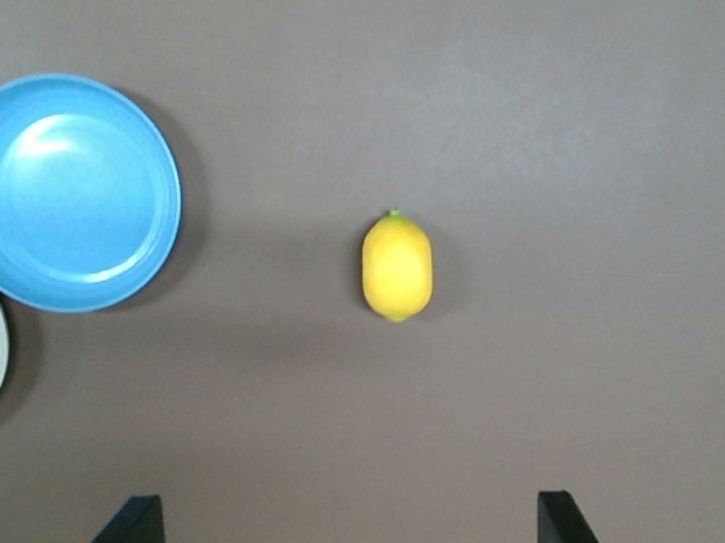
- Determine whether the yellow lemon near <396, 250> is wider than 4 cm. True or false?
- True.
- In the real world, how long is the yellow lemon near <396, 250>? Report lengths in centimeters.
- Approximately 9.1 cm.
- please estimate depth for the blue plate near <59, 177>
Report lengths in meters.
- It's 0.543 m away.
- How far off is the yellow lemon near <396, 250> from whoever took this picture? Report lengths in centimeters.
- It's roughly 50.3 cm from the lens.
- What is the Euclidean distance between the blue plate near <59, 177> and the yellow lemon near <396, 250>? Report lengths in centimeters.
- Roughly 29.8 cm in a straight line.
